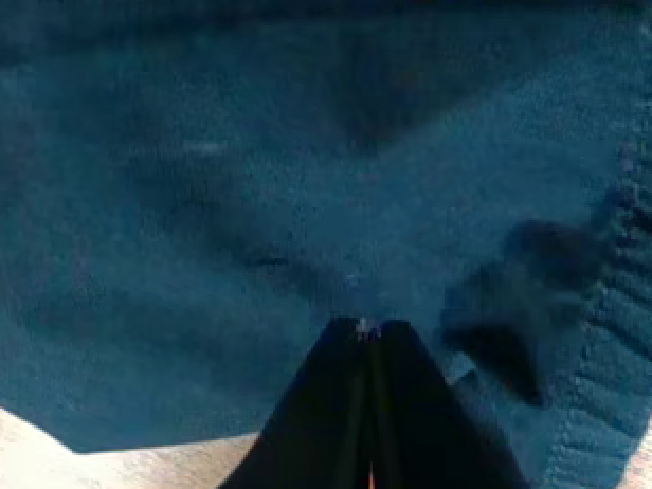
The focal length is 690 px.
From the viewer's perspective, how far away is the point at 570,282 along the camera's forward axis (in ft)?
0.389

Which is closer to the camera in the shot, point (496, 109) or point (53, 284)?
point (496, 109)

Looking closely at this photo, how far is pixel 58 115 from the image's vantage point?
15.8 centimetres

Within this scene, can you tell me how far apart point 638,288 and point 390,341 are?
52 millimetres

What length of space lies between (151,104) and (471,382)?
0.087 m

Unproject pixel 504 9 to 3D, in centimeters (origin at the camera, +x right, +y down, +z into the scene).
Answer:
(2.7, -3.5, 10.1)

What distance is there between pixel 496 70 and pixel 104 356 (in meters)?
0.138

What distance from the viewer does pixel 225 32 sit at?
0.126m

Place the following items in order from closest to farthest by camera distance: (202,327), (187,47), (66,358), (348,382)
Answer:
(348,382) → (187,47) → (202,327) → (66,358)

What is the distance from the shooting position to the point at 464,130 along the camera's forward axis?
11.2 centimetres

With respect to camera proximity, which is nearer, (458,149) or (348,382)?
(348,382)

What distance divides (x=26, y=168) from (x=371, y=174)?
95mm

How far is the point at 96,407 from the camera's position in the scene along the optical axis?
0.683ft

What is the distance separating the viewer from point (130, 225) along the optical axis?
0.537 ft

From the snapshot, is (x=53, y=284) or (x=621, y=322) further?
(x=53, y=284)

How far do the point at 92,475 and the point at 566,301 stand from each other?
0.206 meters

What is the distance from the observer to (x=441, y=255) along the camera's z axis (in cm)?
13.1

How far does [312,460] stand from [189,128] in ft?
0.300

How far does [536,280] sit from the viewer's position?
12.2 cm

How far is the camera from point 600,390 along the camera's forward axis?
125 mm

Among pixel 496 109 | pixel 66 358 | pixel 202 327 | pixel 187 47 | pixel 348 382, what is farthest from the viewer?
pixel 66 358

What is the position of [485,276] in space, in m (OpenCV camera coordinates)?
(0.030, 0.006, 0.129)

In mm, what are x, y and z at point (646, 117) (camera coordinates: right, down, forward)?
(48, -19, 100)
